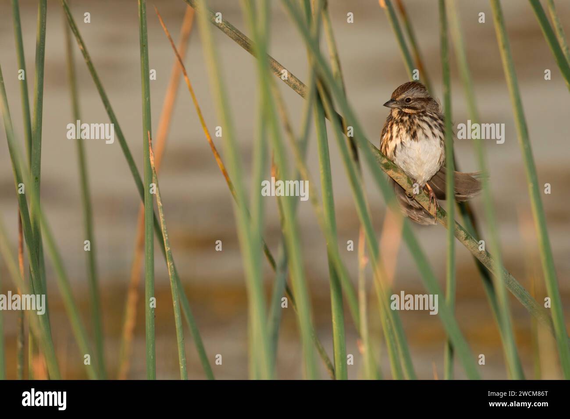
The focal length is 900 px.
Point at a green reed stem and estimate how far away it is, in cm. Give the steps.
Location: (87, 216)
Edge pixels: (66, 25), (104, 378)
Span in pixels = sqrt((104 - 66)**2 + (378 - 25)**2) = 355 px
Actual span ~ 27.0 cm
Depth = focal length * actual span / span in pixels = 900 * 27.0 / 355 = 68.5 cm
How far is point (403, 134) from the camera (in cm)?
84.0
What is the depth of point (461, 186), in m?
0.752
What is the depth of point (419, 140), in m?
0.828
